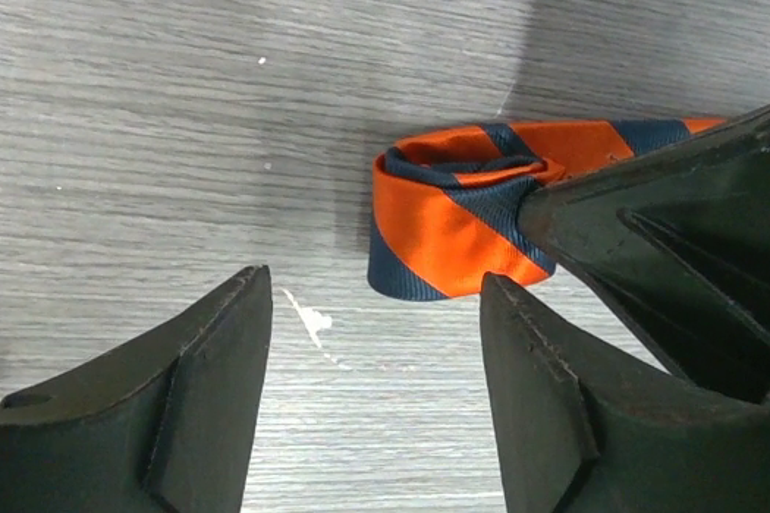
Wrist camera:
[INFO] the orange-and-navy striped fabric necktie seen at x=455, y=176 lateral side relative to the gripper: Right.
[INFO] the orange-and-navy striped fabric necktie seen at x=455, y=176 offset from the gripper tips along pointing direction: 1.3 inches.
